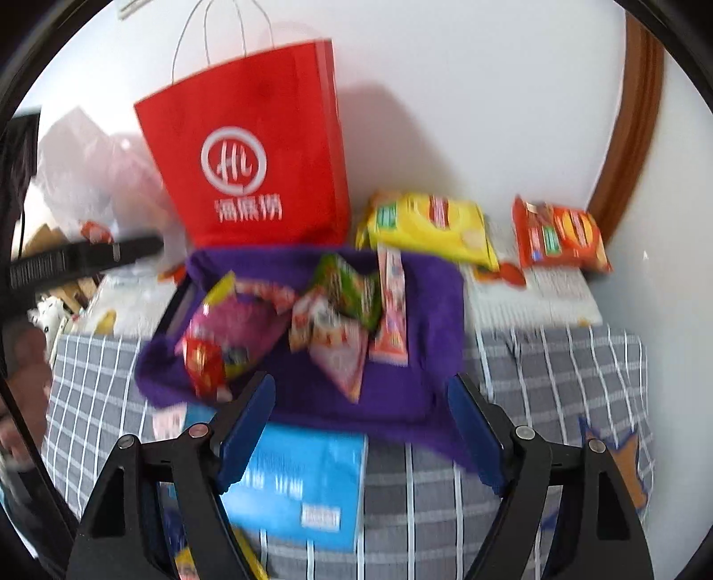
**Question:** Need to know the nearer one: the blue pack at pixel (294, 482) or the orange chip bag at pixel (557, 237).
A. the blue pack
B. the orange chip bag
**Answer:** A

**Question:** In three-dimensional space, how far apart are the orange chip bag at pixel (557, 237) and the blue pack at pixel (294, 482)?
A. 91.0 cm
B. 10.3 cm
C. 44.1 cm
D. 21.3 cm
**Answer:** C

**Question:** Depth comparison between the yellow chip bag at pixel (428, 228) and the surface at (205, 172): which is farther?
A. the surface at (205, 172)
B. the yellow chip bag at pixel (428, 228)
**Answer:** B

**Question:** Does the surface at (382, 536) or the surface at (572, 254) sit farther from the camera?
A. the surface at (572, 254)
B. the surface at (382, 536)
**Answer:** A

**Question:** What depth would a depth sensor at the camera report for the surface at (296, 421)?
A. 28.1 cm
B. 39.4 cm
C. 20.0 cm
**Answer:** C

